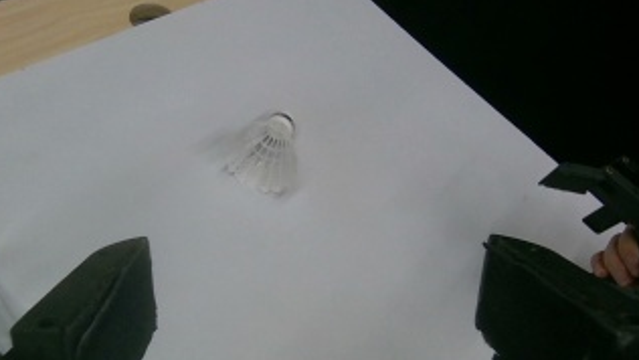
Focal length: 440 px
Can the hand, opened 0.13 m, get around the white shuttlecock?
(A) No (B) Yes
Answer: (B)
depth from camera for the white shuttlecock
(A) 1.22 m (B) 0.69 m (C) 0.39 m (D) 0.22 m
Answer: (C)
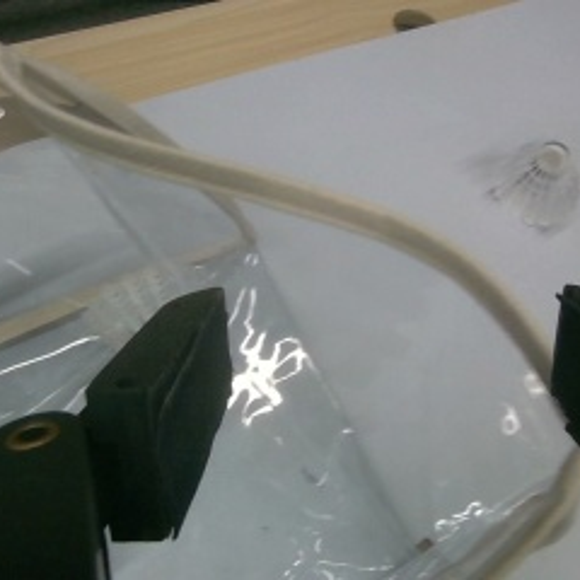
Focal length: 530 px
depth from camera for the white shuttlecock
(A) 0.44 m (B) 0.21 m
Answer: (A)
